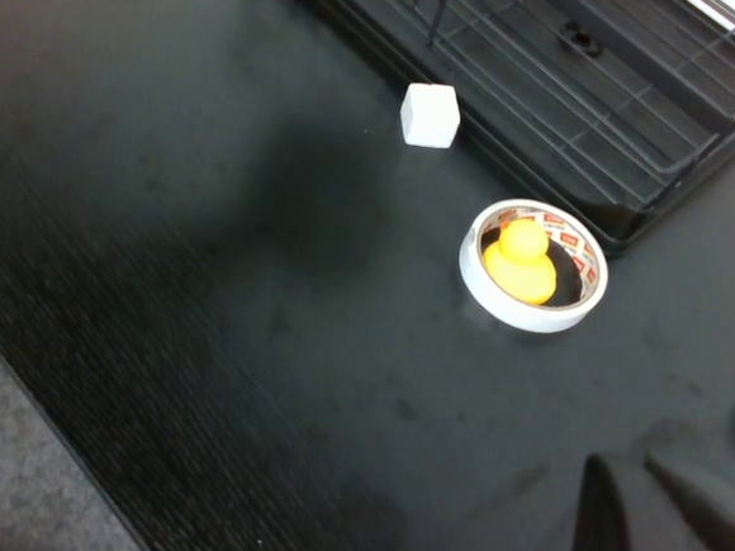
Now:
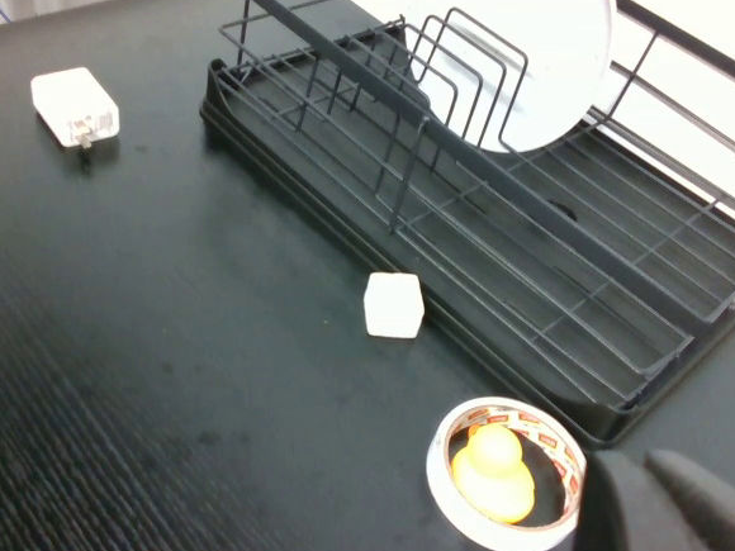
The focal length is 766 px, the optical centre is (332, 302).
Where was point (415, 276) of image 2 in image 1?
[451, 88]
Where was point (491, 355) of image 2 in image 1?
[519, 163]
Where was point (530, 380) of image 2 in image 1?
[555, 186]
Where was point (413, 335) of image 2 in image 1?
[448, 144]
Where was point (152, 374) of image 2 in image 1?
[208, 171]
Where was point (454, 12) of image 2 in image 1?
out of view
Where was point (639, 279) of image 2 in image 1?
[670, 76]
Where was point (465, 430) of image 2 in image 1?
[495, 229]
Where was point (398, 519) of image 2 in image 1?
[434, 302]
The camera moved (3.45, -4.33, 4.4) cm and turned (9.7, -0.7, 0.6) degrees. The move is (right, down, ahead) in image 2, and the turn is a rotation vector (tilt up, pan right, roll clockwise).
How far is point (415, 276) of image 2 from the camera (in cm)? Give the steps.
In image 1: (451, 88)
Lens distortion: small
Corrected for the turn = (451, 88) rotated by (-9.7, 0.7, -0.6) degrees = (455, 221)
Disparity in y = 221 - 276 = -55 px
Pixels from centre = 221 - 302 = -81 px
Depth = (focal length · move down - pixels from centre · move ahead) / disparity = (766 · (-4.33) - (-81) · 4.4) / (-55) = (-3316.78 - (-356.4)) / (-55) = -2960.38 / (-55) = 53.8 cm
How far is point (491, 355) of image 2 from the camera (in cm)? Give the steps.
In image 1: (519, 163)
Lens distortion: small
Corrected for the turn = (519, 163) rotated by (-9.7, 0.7, -0.6) degrees = (525, 292)
Disparity in y = 292 - 355 = -63 px
Pixels from centre = 292 - 302 = -10 px
Depth = (focal length · move down - pixels from centre · move ahead) / disparity = (766 · (-4.33) - (-10) · 4.4) / (-63) = (-3316.78 - (-44)) / (-63) = -3272.78 / (-63) = 51.9 cm
